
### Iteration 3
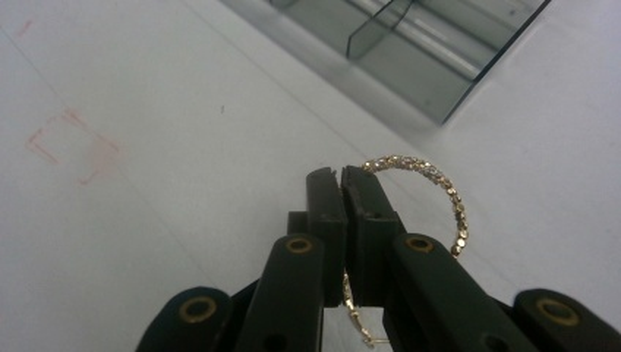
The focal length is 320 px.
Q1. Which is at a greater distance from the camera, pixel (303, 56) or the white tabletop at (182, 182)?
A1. pixel (303, 56)


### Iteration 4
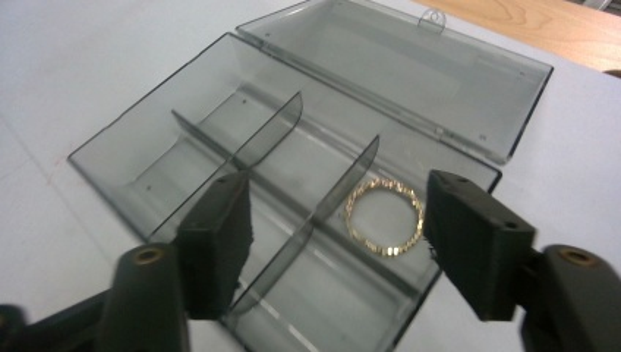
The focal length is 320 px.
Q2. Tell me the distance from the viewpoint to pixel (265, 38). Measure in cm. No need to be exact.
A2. approx. 26 cm


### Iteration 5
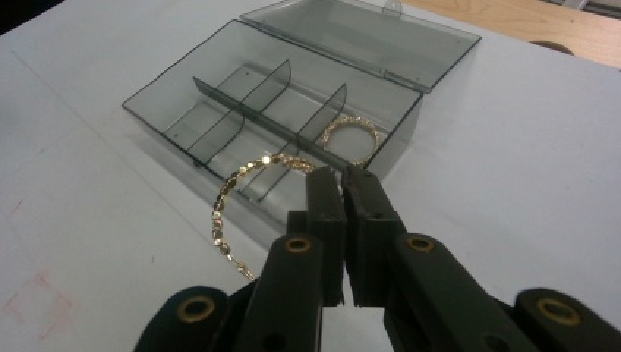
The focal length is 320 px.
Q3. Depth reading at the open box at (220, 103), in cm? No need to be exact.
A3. approx. 27 cm

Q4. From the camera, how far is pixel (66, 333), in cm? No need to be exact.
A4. approx. 20 cm


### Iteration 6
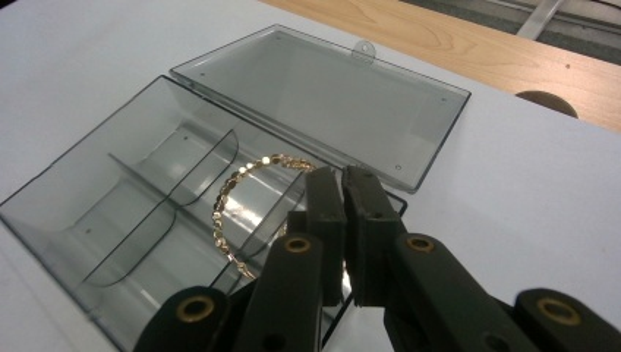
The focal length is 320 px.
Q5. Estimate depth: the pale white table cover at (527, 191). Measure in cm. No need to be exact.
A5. approx. 20 cm


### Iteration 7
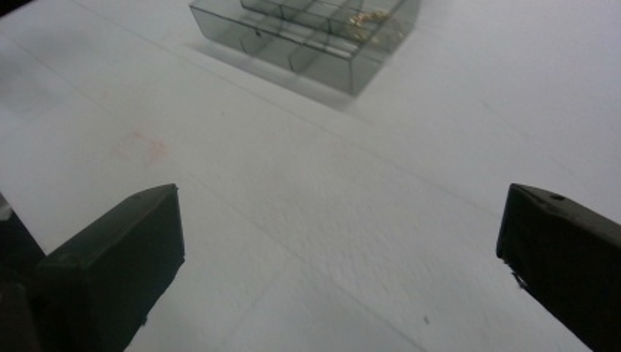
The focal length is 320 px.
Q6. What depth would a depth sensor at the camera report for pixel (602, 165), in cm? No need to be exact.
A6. approx. 21 cm

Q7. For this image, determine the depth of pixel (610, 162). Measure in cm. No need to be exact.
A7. approx. 21 cm

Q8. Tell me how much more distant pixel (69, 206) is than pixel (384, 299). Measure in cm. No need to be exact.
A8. approx. 7 cm

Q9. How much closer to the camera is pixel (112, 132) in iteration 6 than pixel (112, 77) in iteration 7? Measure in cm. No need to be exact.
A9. 13 cm

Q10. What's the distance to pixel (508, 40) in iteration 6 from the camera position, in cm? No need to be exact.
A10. approx. 30 cm

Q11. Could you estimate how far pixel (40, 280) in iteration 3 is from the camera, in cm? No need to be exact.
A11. approx. 14 cm

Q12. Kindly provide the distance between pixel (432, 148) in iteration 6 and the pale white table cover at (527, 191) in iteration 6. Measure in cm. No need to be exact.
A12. approx. 6 cm

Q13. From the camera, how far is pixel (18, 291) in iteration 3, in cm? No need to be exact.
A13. approx. 14 cm

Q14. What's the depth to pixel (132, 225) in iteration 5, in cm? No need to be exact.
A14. approx. 23 cm

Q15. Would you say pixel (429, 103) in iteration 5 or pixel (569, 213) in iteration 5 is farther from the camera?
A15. pixel (429, 103) in iteration 5

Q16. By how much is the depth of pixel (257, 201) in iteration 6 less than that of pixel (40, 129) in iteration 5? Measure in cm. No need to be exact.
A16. 10 cm

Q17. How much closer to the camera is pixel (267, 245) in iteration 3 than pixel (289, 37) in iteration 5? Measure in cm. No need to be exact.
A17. 11 cm

